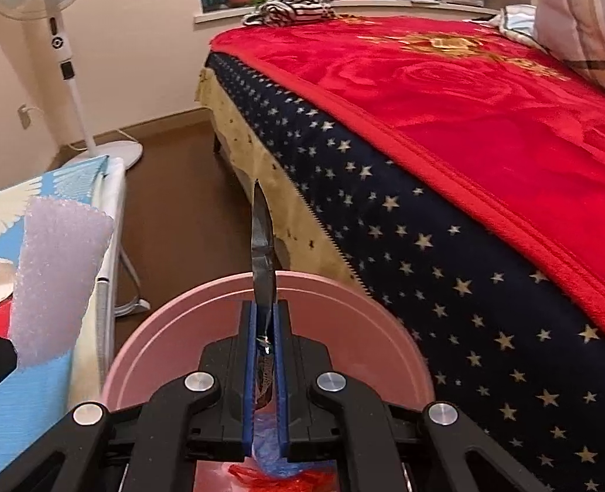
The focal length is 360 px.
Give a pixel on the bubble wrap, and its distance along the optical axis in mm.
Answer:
[58,280], 153 mm

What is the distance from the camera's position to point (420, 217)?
0.219 m

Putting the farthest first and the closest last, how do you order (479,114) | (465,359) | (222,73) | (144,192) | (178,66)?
(178,66)
(144,192)
(222,73)
(479,114)
(465,359)

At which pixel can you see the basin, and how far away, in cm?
[159, 345], 29.5 cm

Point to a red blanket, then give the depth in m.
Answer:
(496,122), 0.255 m

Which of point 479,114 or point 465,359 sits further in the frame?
point 479,114

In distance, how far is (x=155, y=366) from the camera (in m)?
0.290

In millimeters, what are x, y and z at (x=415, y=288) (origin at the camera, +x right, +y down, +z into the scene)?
(78, 30, 240)

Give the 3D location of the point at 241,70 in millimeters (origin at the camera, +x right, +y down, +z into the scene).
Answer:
(-106, -316, 588)

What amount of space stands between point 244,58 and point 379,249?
0.491 m

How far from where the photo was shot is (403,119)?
0.898 feet

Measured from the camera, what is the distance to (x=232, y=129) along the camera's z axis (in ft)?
2.400

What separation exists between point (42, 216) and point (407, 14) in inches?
78.09

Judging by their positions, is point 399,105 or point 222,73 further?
point 222,73

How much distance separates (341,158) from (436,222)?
118 millimetres

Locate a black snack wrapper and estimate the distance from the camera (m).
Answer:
[263, 263], 0.129 m

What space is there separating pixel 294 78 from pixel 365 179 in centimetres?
22.0

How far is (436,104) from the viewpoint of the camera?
0.288m

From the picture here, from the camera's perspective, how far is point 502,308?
164mm

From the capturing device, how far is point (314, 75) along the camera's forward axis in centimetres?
40.3

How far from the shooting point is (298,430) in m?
0.069
